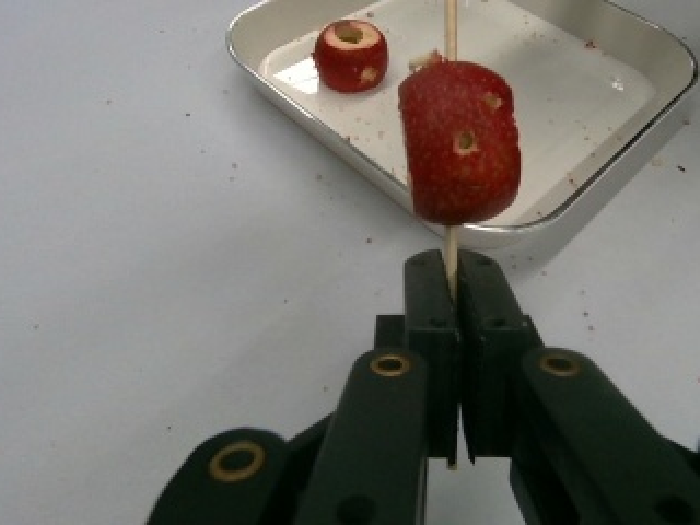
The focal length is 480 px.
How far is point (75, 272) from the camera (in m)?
0.142
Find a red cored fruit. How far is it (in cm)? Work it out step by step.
Location: (351, 47)
Edge pixels: (313, 55), (388, 55)
Apparent size = 388 − 313 = 75 px
True size ≈ 2.9 cm
Depth = focal length × true size ÷ apparent size = 480 × 2.9 ÷ 75 = 18.6 cm
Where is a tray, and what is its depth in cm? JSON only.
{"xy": [600, 71], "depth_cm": 21.0}
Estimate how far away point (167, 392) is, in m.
0.124
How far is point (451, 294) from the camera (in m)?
0.091
